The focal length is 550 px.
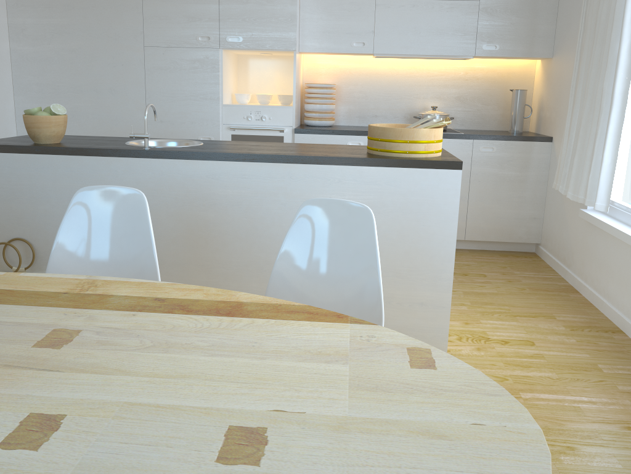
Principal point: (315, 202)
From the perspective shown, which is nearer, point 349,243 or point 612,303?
point 349,243

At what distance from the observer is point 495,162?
14.0 feet

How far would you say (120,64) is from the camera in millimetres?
4326

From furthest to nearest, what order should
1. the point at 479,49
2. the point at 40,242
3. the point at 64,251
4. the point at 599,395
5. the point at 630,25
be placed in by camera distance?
the point at 479,49
the point at 630,25
the point at 40,242
the point at 599,395
the point at 64,251

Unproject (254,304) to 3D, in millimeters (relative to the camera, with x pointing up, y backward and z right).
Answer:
(-253, -1354, -151)

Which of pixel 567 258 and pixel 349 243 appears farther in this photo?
pixel 567 258

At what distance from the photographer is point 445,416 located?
906 millimetres

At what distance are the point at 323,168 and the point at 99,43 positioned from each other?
2.70 meters

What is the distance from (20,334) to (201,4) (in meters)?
3.54

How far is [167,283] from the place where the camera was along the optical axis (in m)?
1.48

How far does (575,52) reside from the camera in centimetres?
363

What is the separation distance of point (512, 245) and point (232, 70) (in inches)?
108

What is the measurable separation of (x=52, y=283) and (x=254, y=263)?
1.29 metres

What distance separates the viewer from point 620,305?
306cm

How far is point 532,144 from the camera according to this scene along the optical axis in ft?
13.9

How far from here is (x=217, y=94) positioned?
170 inches

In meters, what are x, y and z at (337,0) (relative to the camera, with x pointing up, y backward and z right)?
(1.59, -4.31, 0.17)

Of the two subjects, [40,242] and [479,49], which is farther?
[479,49]

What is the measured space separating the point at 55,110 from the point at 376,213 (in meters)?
1.68

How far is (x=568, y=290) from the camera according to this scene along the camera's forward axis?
3.61m

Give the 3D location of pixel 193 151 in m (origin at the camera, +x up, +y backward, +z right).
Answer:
(0.24, -2.59, -0.58)

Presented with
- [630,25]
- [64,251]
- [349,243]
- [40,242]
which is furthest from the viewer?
[630,25]

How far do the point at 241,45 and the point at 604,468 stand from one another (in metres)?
3.54
